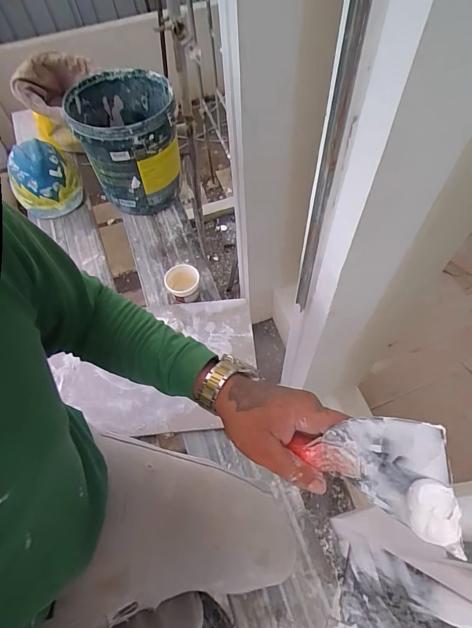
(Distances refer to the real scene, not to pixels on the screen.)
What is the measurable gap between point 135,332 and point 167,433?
1.706 feet

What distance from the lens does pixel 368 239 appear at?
1037 mm

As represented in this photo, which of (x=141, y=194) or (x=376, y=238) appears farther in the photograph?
(x=141, y=194)

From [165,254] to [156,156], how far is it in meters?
0.286

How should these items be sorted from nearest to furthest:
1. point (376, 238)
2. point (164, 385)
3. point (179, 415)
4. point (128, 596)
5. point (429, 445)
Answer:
point (429, 445)
point (164, 385)
point (128, 596)
point (179, 415)
point (376, 238)

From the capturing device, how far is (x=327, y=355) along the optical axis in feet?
4.416

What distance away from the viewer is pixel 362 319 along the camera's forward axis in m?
1.254

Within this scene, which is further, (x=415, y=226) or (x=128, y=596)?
(x=415, y=226)

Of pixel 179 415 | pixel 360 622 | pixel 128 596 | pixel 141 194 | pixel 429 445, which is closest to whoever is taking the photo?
pixel 429 445

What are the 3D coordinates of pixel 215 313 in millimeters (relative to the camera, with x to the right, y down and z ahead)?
(-57, -3, 1069)

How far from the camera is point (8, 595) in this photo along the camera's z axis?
0.937 feet

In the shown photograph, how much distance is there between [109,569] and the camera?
497 millimetres

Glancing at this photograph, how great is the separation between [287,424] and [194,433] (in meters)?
0.604

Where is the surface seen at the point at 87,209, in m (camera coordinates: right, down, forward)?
(-0.520, -0.367, 1.322)

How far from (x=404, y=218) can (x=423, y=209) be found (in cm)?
4.9

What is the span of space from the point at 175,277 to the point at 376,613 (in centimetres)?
87.7

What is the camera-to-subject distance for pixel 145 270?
3.788ft

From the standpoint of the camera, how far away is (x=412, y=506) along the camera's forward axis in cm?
26.8

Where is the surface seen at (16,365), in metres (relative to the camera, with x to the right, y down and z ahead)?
(-0.162, 0.038, 0.279)

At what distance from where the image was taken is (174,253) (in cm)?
119.0

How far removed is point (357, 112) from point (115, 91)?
919 millimetres

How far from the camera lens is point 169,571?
1.733ft
